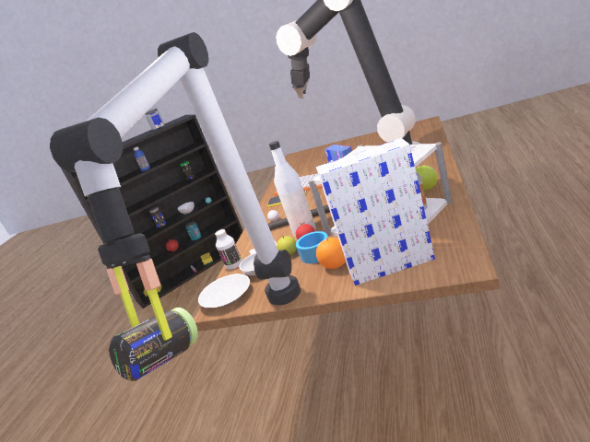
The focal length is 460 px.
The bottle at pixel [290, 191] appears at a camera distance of 134.7 centimetres.
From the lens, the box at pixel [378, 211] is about 102.3 centimetres away.
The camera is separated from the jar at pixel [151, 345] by 65.0 centimetres.
